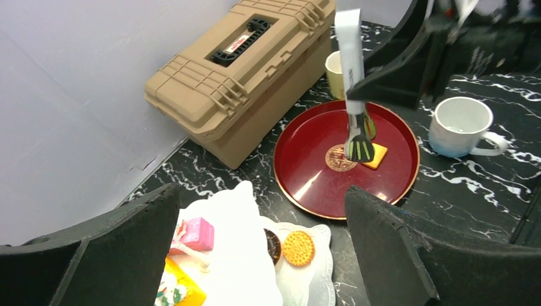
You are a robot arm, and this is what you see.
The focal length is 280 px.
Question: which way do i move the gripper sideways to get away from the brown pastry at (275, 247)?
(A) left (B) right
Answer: (A) left

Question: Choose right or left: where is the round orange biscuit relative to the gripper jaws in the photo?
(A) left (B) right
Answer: (B) right

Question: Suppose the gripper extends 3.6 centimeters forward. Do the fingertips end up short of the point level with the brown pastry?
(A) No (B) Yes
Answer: (B) Yes

